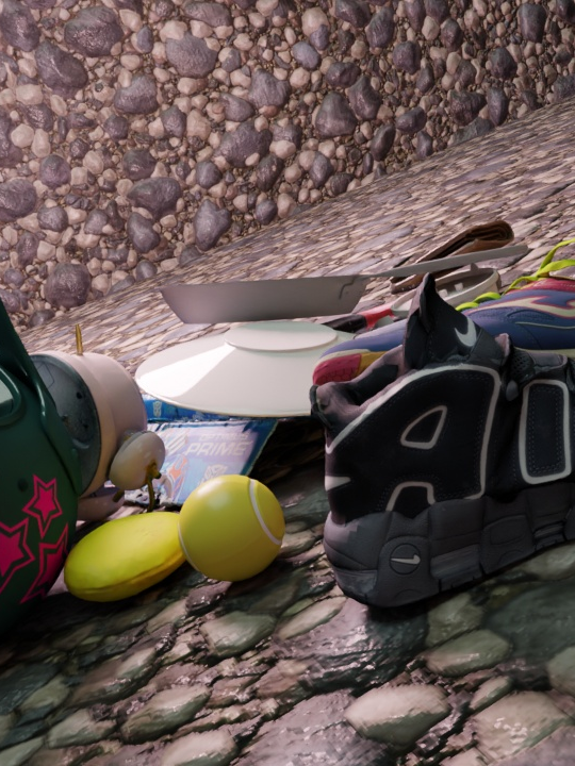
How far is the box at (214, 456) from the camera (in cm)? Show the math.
Edge pixels: (143, 395), (305, 420)
Physical size ≈ 14.2 cm
Size in the image = √((305 − 143)² + (420 − 395)²) = 164 px
Focal length ≈ 980 px
Depth = focal length × physical size / size in the image = 980 × 14.2 / 164 = 84.9 cm
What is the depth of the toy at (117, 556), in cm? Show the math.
Edge pixels: (64, 576), (180, 541)
Physical size ≈ 8.3 cm
Size in the image = √((180 − 64)² + (576 − 541)²) = 121 px
Depth = focal length × physical size / size in the image = 980 × 8.3 / 121 = 67.2 cm
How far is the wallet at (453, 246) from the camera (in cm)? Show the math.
Edge pixels: (392, 283), (511, 225)
Physical size ≈ 12.9 cm
Size in the image = √((511 − 392)² + (283 − 225)²) = 132 px
Depth = focal length × physical size / size in the image = 980 × 12.9 / 132 = 95.8 cm
